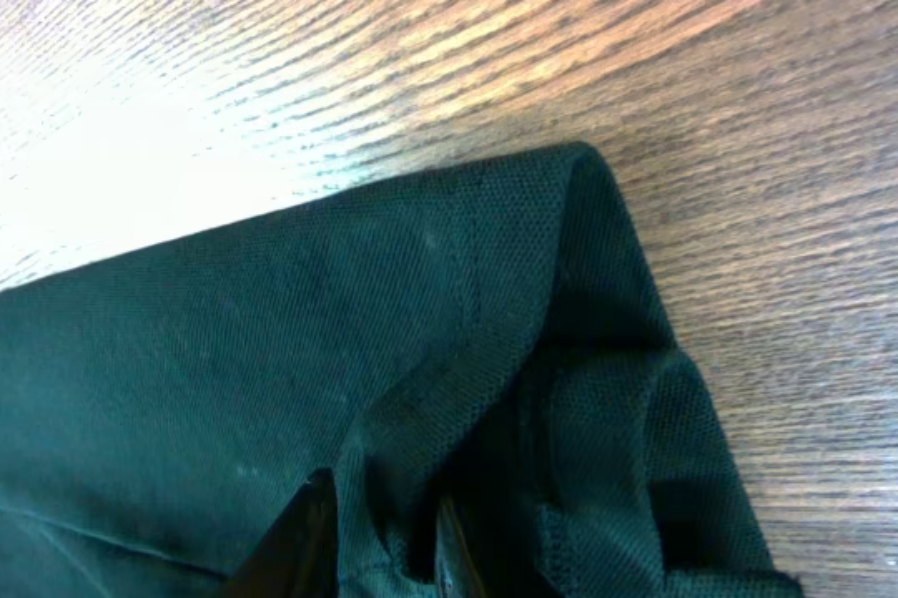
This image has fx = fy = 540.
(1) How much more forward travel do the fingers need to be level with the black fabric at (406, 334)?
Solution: 0.023 meters.
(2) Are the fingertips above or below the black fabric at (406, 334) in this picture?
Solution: Below.
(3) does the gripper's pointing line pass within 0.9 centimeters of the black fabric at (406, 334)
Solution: No.
